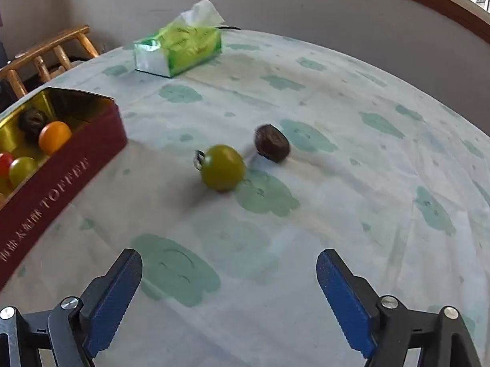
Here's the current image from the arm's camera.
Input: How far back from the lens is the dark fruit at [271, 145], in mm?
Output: The depth is 214 millimetres.
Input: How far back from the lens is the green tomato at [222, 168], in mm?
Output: The depth is 186 millimetres.
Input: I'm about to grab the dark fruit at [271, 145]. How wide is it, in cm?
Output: 3.7 centimetres wide.
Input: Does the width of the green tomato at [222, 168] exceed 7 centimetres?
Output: No
